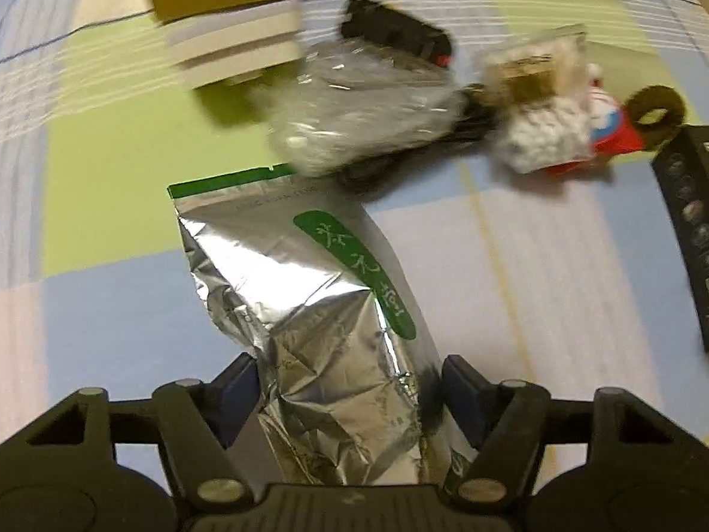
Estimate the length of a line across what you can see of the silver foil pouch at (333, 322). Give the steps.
Real size ≈ 5.4 cm
Endpoints: (255, 357), (408, 289)
Size in the image = √((408 − 255)² + (357 − 289)²) = 167 px
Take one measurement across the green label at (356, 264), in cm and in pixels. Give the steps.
Real size ≈ 5.2 cm
Endpoints: (307, 211), (415, 327)
Size in the image = √((415 − 307)² + (327 − 211)²) = 158 px
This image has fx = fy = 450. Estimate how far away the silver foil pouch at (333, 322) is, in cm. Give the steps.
Distance = focal length × real size ÷ size in the image = 450 × 5.4 ÷ 167 = 14.6 cm
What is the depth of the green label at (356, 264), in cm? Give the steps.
Distance = focal length × real size ÷ size in the image = 450 × 5.2 ÷ 158 = 14.8 cm
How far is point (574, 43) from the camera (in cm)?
19.2
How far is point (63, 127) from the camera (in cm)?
20.5
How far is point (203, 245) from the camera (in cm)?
14.0
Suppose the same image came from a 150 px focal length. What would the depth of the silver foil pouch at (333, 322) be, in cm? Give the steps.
Distance = focal length × real size ÷ size in the image = 150 × 5.4 ÷ 167 = 4.9 cm
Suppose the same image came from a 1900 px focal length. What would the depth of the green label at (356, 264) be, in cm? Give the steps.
Distance = focal length × real size ÷ size in the image = 1900 × 5.2 ÷ 158 = 62.5 cm
